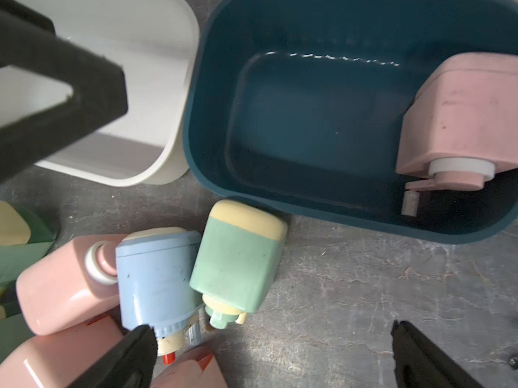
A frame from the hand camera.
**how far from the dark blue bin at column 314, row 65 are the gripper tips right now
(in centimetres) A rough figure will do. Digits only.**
24

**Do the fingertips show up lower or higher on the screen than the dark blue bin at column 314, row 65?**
lower

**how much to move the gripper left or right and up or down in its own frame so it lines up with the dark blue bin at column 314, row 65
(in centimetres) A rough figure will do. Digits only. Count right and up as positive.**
[4, 9]

